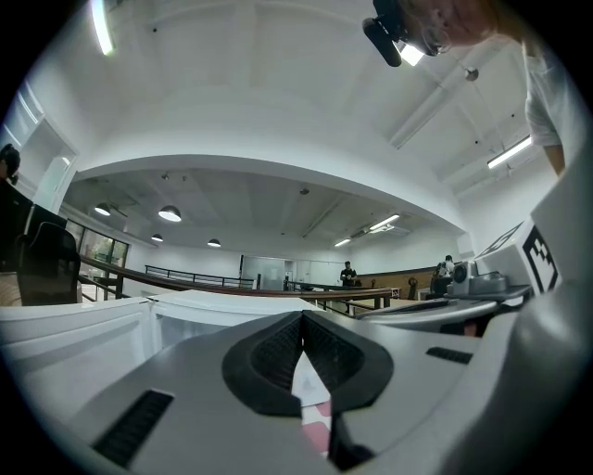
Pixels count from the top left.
The depth of the microwave at (184, 306) is 0.23 meters.
From where the picture was taken, the point at (179, 159) is about 1.05 meters away.
Measured from the camera, the farther of the point at (332, 260) and the point at (315, 153) is the point at (332, 260).
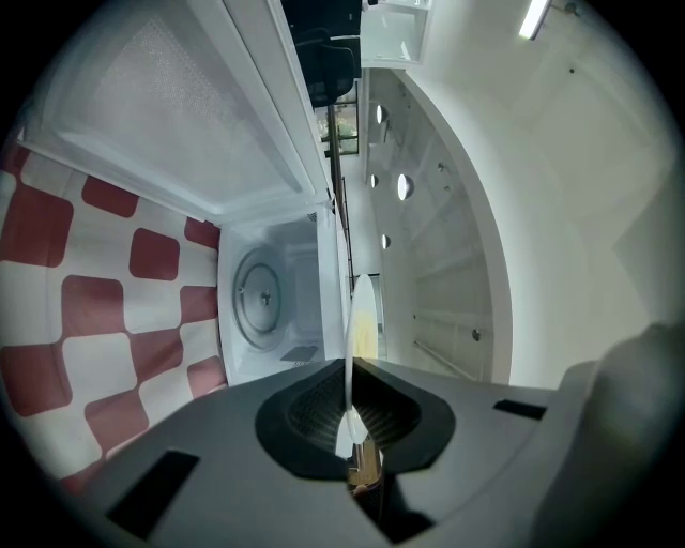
The depth of the point at (282, 240) is 0.41 meters.
From where the picture was taken, the point at (392, 284) is about 5.76 meters away.
Measured from the camera, the farther of the point at (291, 224) and the point at (453, 282) is the point at (453, 282).
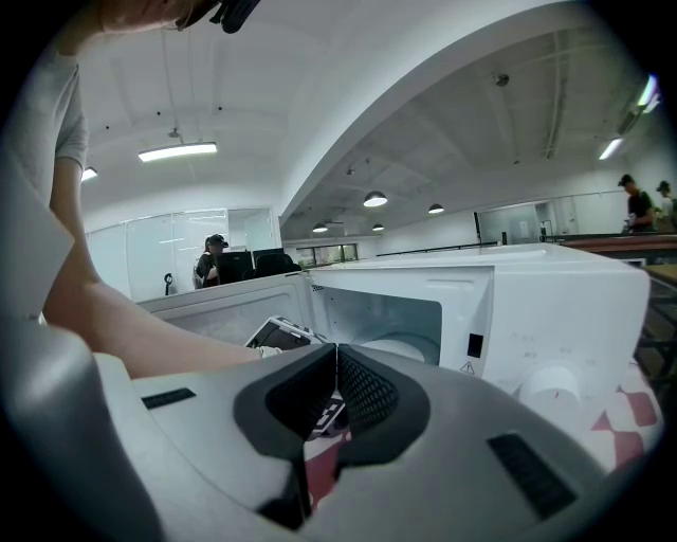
The depth of the point at (254, 309) is 0.29 meters.
From where the picture was taken, the point at (285, 292) is about 0.32 meters away.
Measured from the camera, the farther of the point at (443, 361) and the point at (288, 237) is the point at (288, 237).
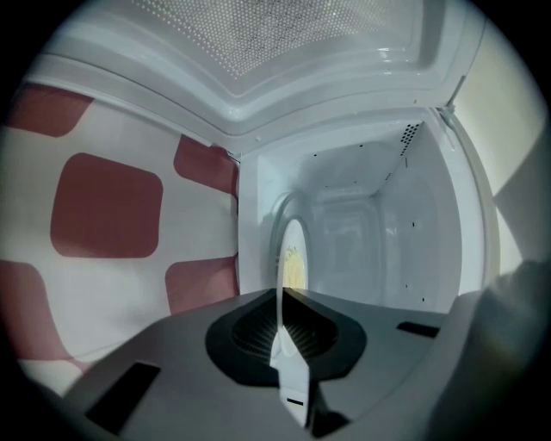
The depth of the point at (346, 217) is 0.31 meters.
From where the picture was taken, the point at (170, 152) is about 0.09 meters away.
Measured from the camera, the farther of the point at (355, 123) and the point at (223, 190) is the point at (223, 190).
